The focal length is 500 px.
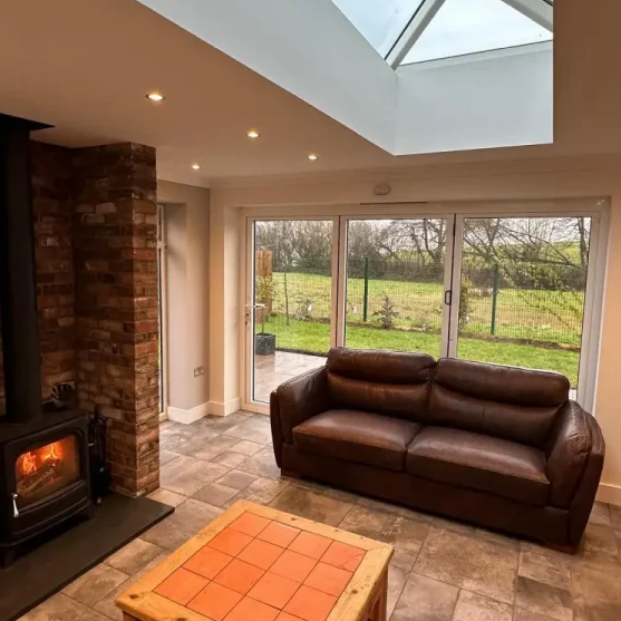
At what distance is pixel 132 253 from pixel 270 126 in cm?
124

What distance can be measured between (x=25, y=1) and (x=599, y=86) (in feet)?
6.37

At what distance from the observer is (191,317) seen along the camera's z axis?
4745 mm

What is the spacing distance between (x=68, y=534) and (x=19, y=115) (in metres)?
2.36

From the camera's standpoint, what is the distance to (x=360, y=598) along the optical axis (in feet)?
6.18

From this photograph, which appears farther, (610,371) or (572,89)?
(610,371)

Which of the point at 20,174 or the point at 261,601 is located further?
the point at 20,174

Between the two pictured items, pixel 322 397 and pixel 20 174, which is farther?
pixel 322 397

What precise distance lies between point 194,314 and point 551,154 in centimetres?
325

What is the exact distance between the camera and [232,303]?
4979mm

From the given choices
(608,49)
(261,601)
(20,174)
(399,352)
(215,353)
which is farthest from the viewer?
(215,353)

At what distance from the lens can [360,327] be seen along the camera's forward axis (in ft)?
15.1

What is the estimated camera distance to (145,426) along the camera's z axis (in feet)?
11.0

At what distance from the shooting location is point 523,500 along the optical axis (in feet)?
9.90

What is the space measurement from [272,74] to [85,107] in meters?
1.00

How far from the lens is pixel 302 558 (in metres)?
2.12

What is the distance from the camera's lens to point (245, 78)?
6.04ft

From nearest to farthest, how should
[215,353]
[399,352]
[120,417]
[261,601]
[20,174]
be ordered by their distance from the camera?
1. [261,601]
2. [20,174]
3. [120,417]
4. [399,352]
5. [215,353]

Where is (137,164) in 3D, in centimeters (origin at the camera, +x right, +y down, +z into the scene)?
(-110, -93, 310)

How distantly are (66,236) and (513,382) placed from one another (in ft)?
10.7

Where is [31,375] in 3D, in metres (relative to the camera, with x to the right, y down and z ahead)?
(-1.55, 0.36, 2.71)

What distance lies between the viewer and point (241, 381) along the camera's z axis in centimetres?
525

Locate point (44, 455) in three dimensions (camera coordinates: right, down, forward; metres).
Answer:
(-1.51, 0.82, 2.76)
